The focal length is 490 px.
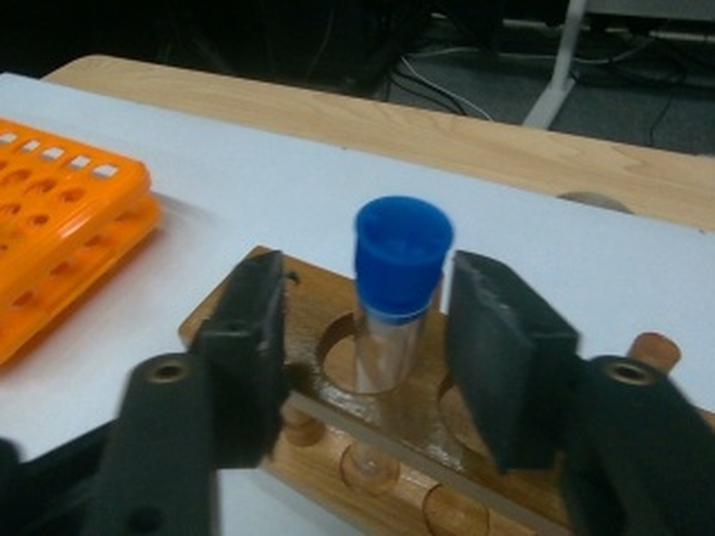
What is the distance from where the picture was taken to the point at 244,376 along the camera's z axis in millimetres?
72

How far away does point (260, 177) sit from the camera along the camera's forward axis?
0.31 metres

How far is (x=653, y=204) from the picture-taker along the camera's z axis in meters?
0.29

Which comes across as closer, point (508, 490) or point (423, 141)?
point (508, 490)

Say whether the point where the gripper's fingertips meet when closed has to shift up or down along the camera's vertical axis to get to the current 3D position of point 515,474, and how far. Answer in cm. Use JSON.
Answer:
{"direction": "down", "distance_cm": 2.8}

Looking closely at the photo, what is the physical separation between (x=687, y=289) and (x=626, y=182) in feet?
0.35

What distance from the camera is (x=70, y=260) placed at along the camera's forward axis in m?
0.23

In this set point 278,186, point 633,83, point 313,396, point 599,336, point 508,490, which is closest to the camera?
point 508,490

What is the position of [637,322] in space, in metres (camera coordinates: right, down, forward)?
(0.118, 0.023, 0.215)

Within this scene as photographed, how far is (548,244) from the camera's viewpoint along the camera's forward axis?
0.25 m

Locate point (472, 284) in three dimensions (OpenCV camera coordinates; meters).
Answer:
(0.019, 0.003, 0.085)

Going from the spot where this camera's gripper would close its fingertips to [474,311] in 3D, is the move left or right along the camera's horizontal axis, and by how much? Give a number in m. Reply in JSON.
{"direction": "right", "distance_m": 0.020}

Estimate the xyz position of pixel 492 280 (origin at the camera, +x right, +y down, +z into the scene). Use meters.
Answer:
(0.023, 0.002, 0.084)

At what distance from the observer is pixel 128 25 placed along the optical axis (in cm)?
132.1

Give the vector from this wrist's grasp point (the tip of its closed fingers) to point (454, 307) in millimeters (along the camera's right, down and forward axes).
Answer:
(18, 1, -23)

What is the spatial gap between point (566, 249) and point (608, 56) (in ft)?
5.69

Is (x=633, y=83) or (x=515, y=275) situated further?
(x=633, y=83)

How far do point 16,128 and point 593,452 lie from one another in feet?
1.11

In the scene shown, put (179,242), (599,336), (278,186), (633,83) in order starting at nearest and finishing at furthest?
(599,336), (179,242), (278,186), (633,83)

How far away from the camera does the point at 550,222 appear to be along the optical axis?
26.1 cm

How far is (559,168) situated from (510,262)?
0.12 m

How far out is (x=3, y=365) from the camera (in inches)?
8.54

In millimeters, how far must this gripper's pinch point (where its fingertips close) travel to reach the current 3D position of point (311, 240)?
154

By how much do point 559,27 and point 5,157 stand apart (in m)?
2.08

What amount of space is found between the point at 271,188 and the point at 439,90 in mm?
1509

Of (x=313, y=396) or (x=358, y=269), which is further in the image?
(x=313, y=396)

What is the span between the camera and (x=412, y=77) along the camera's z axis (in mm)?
1739
